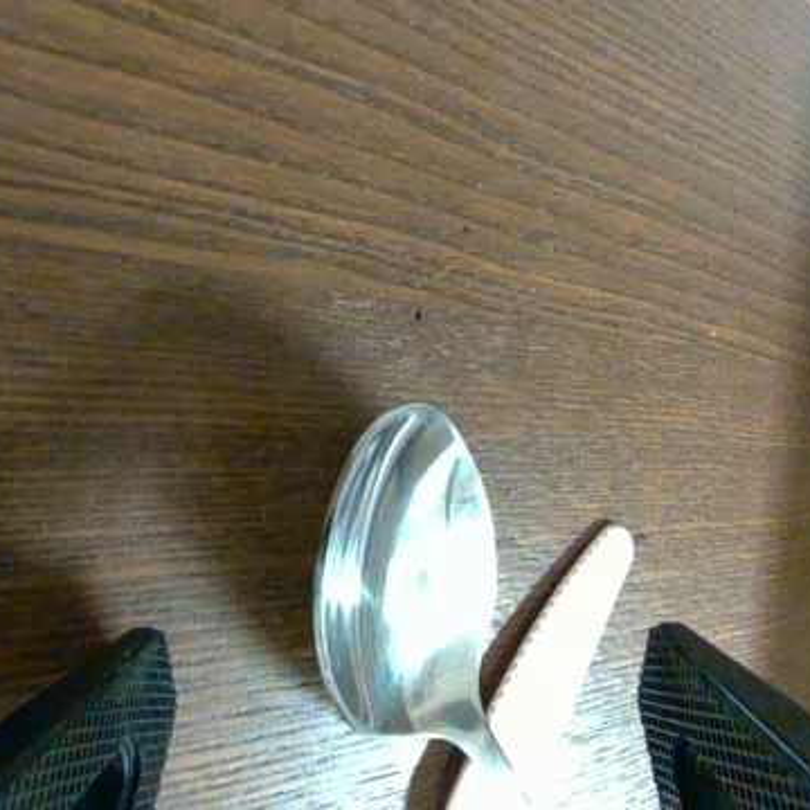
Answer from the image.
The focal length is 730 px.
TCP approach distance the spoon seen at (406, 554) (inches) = 0.4
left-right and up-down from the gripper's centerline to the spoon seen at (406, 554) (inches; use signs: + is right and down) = (+0.0, -0.4)
